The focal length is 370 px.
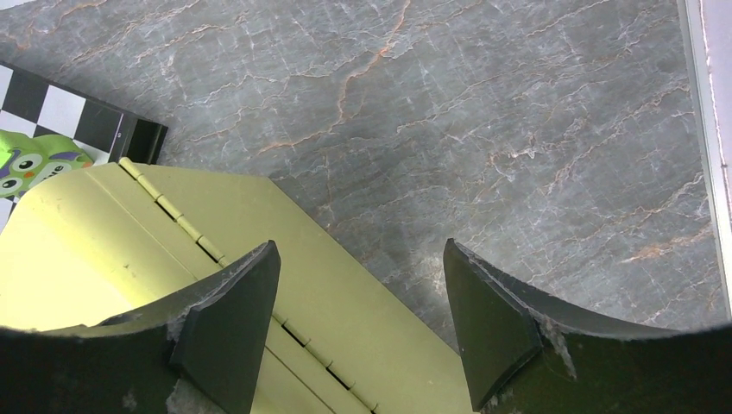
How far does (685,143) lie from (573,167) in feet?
0.281

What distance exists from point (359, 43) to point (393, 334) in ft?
0.772

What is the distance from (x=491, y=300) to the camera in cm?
9.3

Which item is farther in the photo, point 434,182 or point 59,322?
point 434,182

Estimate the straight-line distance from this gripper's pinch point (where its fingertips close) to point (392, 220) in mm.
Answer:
172

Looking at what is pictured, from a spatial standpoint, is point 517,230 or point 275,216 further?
point 517,230

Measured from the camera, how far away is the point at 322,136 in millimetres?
323

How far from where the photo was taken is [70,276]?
0.429ft

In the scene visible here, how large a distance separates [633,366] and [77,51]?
1.509 ft

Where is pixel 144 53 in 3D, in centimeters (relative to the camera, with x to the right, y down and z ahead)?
(-20.2, -14.3, 34.0)

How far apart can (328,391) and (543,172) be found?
246 millimetres

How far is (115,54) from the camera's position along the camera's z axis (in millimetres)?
344

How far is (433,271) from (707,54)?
271 mm

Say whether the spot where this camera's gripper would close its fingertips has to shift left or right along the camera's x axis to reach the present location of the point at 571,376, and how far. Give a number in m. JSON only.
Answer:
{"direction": "right", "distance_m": 0.034}

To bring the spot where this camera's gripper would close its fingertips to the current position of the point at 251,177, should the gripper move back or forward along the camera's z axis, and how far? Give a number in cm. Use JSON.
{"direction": "forward", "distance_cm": 14.1}

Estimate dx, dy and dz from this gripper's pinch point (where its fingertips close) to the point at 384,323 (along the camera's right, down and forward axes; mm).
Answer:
(15, 60, 98)

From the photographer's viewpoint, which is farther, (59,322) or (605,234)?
(605,234)

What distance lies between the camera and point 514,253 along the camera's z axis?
1.012 ft

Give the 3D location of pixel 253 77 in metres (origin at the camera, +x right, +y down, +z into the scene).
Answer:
(-0.098, -0.116, 0.329)

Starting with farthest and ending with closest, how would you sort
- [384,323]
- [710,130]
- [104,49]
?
[104,49], [710,130], [384,323]

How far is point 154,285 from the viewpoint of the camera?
13.3cm

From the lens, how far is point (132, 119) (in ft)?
0.999

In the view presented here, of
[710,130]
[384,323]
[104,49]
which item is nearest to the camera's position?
[384,323]

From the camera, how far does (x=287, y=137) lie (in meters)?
0.327

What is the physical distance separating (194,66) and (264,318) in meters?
0.292

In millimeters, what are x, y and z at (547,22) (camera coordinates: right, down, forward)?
(148, -150, 298)

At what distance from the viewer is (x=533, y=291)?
0.093 m
